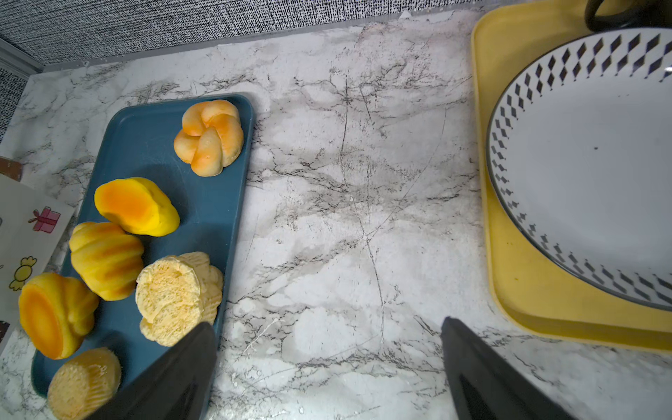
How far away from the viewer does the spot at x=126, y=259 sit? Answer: 27.0 centimetres
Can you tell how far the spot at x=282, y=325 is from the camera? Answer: 24.8 centimetres
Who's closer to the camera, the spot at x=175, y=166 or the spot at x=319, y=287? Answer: the spot at x=319, y=287
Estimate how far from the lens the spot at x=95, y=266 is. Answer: 24.9 centimetres
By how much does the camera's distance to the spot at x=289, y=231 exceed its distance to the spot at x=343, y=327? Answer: 3.8 centimetres
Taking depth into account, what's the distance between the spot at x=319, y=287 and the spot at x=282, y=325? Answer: 5.4 centimetres
